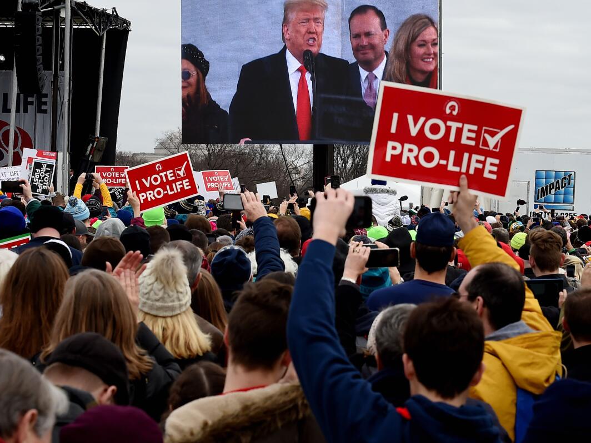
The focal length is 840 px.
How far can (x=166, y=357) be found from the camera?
11.8 feet

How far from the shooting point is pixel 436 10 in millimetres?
23235

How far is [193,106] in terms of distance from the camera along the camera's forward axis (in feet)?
75.2

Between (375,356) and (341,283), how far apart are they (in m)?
0.82

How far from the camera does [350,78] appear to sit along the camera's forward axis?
74.1 ft

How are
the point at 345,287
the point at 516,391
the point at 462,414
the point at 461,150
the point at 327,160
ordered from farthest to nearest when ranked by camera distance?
the point at 327,160 > the point at 461,150 > the point at 345,287 > the point at 516,391 > the point at 462,414

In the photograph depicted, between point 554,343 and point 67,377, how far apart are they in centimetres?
172

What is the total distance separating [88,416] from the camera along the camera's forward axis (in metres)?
2.08

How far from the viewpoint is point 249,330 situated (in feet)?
8.51

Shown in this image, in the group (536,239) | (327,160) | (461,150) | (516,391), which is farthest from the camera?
(327,160)

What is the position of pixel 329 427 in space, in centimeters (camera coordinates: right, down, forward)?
(9, 54, 217)

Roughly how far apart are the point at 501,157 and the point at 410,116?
1.75 ft

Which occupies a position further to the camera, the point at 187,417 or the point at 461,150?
the point at 461,150

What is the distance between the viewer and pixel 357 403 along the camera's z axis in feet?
6.97

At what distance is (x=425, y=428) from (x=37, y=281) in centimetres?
225

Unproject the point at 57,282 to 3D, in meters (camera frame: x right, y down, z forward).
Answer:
(-1.08, 0.28, 3.79)

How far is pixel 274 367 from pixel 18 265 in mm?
1672

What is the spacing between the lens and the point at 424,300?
390cm

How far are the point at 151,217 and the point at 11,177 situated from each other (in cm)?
1026

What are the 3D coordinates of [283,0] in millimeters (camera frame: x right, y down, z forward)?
(-347, -6151, 23222)

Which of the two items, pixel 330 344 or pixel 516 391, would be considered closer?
pixel 330 344

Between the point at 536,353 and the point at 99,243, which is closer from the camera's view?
the point at 536,353

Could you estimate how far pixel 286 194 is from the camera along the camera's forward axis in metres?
74.0
